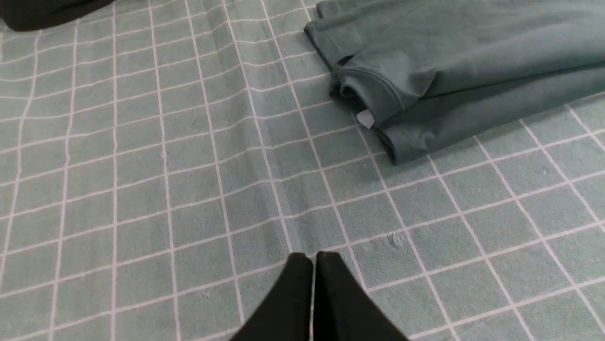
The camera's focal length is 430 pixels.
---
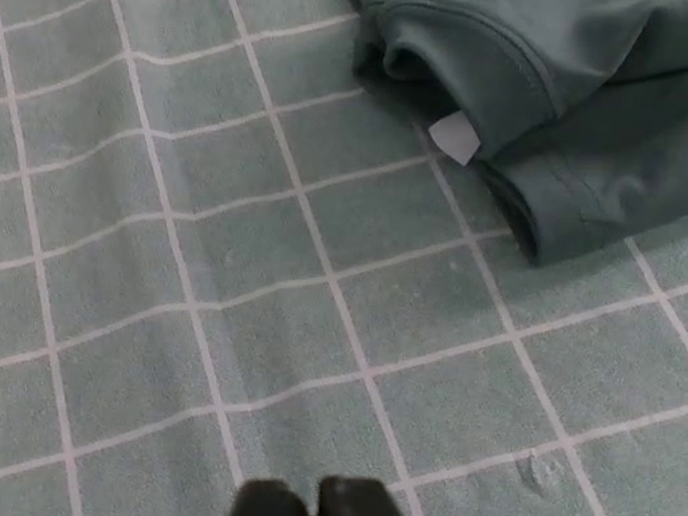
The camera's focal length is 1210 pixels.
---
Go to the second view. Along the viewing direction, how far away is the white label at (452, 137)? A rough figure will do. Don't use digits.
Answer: sixteen inches
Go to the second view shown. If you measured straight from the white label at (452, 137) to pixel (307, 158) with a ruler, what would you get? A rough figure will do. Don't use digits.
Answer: two inches
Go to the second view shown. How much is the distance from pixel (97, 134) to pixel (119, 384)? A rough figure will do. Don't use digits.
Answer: four inches
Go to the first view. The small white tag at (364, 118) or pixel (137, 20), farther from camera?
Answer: pixel (137, 20)
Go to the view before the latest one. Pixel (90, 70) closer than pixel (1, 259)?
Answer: no
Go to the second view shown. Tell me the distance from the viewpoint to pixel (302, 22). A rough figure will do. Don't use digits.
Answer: eighteen inches
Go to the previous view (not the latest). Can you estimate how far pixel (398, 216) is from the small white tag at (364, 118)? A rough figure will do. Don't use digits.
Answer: four inches
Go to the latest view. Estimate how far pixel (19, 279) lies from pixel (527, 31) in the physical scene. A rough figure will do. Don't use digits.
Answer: seven inches
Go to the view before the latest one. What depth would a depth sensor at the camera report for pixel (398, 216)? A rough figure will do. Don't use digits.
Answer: fourteen inches
